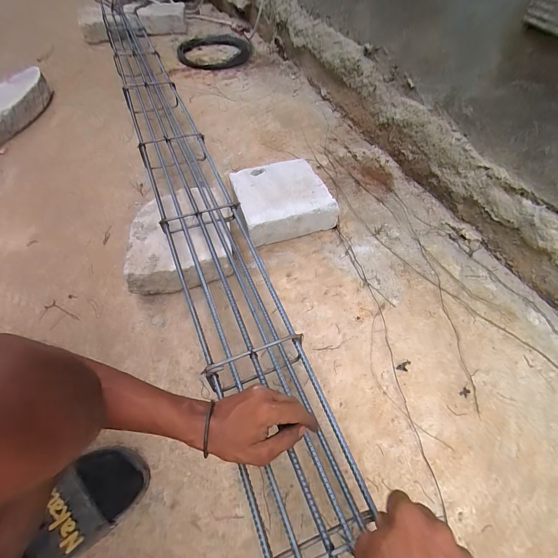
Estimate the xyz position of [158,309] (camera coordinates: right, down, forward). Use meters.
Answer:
(-0.241, 0.062, 0.595)

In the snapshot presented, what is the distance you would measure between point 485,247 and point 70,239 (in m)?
0.981

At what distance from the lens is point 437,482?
442 mm

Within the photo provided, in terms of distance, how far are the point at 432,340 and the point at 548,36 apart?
530mm

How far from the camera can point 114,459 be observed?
0.429 m

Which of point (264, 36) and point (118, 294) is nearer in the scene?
point (118, 294)

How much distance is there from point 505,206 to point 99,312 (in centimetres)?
85.4

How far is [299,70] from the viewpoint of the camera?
114.4 centimetres

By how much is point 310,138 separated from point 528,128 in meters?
0.575

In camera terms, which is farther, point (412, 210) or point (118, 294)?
point (412, 210)

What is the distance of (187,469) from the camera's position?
0.440m

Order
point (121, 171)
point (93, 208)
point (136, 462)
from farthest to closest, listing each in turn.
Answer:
point (121, 171) > point (93, 208) > point (136, 462)

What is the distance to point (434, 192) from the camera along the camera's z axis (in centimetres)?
76.8

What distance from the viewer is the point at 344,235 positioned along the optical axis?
0.711 metres

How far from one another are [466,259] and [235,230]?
537 mm

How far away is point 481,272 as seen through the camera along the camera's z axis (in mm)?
657

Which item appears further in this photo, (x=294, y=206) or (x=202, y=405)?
(x=294, y=206)

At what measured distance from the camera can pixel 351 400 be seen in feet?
1.646

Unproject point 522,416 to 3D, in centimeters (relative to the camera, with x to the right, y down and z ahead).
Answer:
(40.9, 23.1, 49.7)

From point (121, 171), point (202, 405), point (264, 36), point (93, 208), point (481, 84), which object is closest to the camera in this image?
point (202, 405)

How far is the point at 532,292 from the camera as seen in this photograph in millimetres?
627

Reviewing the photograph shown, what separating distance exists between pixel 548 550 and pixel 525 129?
66.8 cm

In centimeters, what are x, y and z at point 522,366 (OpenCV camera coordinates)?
(44.5, 16.0, 54.2)
